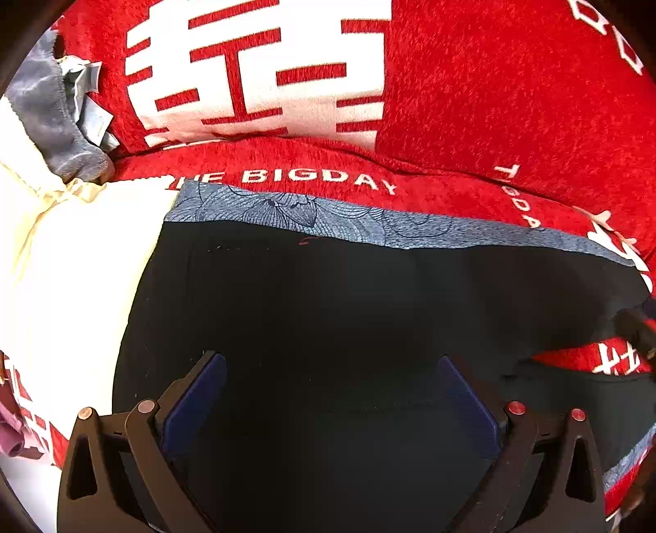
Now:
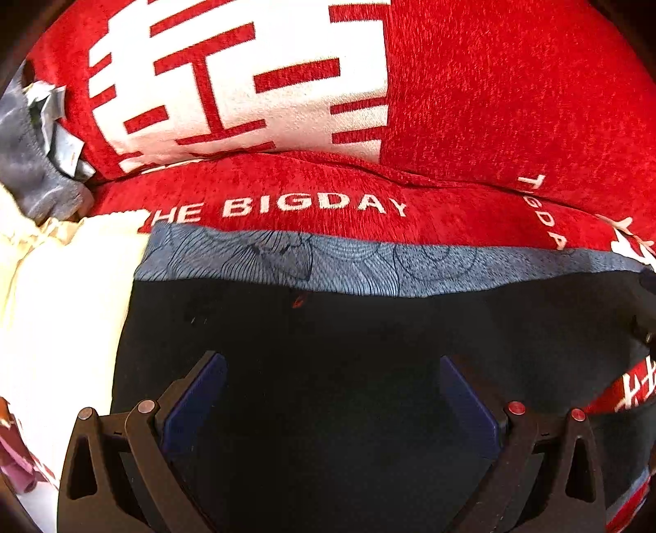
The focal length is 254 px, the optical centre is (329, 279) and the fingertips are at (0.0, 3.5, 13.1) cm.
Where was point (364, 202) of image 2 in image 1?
[360, 179]
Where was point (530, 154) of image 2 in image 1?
[504, 146]
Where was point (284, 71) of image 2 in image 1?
[301, 70]
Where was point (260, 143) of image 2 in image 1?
[275, 128]
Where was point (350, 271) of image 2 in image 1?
[346, 224]
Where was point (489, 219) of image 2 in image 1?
[468, 200]
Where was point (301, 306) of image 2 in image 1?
[306, 245]
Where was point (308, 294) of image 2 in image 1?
[311, 237]
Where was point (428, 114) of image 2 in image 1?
[416, 111]
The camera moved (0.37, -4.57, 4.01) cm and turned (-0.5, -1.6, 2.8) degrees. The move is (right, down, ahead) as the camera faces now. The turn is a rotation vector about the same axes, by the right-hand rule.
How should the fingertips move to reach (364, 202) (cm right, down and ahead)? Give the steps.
Match in image 1: (360, 179)
Lens distortion: too large to triangulate
Depth by eye ≈ 23.2 cm
Right of the camera ≈ 3.3 cm
Down from the camera ≈ -7.2 cm
Offset = (right, down, depth) - fingertips = (3.3, -7.2, 23.2) - (0.0, 3.5, 13.1) = (3.3, -10.7, 10.1) cm
Is that point where the fingertips would close? no
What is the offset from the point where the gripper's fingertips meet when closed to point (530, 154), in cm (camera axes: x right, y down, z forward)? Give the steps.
Match in image 1: (504, 146)
Lens distortion: too large to triangulate
Depth by eye ≈ 17.6 cm
Right of the camera ≈ 20.8 cm
Down from the camera ≈ -12.9 cm
Offset = (right, down, depth) - fingertips = (20.8, -12.9, 17.6) - (0.0, 3.5, 13.1) = (20.8, -16.4, 4.5) cm
Is that point where the fingertips would close? no
